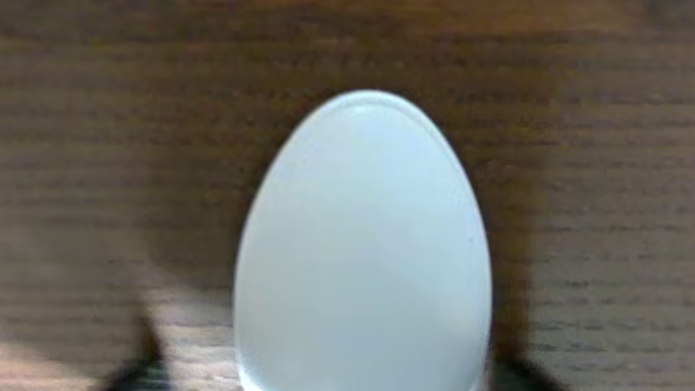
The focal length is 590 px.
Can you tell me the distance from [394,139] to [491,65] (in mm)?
15

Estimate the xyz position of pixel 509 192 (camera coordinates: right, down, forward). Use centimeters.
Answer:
(2.2, 0.0, 8.1)

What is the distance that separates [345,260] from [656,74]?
4.6 cm

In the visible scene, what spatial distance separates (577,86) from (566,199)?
0.016 meters

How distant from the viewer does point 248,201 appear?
0.263 ft

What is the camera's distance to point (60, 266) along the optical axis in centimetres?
8.4

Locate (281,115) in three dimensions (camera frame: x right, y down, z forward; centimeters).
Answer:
(-0.9, -1.0, 7.5)

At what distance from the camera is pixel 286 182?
0.076 m

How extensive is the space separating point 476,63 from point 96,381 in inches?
3.05

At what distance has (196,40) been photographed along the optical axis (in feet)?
0.229

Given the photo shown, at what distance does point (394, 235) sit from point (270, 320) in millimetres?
21

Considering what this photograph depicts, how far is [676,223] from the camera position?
3.31 inches

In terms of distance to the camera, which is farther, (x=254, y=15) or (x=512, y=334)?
(x=512, y=334)

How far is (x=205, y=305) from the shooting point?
0.290ft

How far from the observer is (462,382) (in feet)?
0.281

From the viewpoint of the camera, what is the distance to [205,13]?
68mm

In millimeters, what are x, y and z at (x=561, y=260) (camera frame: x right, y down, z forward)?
(31, 10, 86)

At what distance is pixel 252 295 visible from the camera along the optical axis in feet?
0.266

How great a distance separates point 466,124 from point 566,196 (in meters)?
0.018
